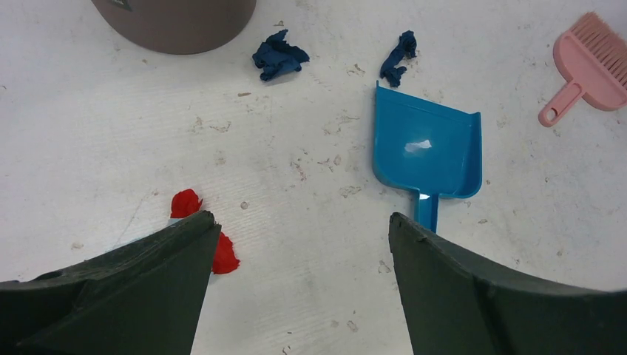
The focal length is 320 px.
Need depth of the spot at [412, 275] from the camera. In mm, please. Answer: around 113mm
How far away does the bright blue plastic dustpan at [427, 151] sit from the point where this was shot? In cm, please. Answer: around 33.8cm
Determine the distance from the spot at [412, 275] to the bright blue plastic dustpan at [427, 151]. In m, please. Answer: around 0.250m
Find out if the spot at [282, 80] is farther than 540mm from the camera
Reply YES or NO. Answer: NO
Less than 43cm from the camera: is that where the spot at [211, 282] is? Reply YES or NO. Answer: YES
